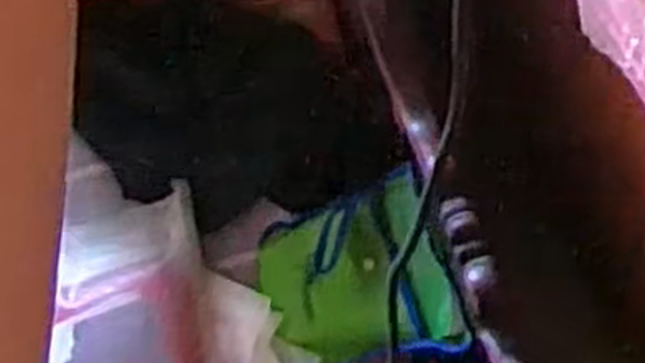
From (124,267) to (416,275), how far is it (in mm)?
309

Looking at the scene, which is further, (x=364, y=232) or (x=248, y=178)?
(x=248, y=178)

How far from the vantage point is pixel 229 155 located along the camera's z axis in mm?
1175

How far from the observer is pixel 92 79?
3.698ft

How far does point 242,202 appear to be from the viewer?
116.5cm

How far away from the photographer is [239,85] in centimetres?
118.1

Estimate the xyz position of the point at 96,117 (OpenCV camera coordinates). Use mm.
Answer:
(-221, -63, 1130)

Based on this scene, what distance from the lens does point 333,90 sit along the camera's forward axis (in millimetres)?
1186

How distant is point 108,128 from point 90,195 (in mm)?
70

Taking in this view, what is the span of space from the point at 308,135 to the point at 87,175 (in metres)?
0.226

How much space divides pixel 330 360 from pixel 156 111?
31.2 centimetres

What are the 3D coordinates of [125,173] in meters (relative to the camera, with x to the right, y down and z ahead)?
(-0.198, -0.008, 1.155)

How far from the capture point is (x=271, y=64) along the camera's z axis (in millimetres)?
1188

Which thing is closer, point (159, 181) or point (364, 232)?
point (364, 232)

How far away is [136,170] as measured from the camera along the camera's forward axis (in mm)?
1158

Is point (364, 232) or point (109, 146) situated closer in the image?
point (364, 232)

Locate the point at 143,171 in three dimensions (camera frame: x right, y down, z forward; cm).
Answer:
(-18.1, -1.0, 115.9)

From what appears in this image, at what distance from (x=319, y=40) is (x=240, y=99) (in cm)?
10.7

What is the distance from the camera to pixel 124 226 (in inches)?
45.12

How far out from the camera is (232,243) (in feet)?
3.780

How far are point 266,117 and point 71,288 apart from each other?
262 mm
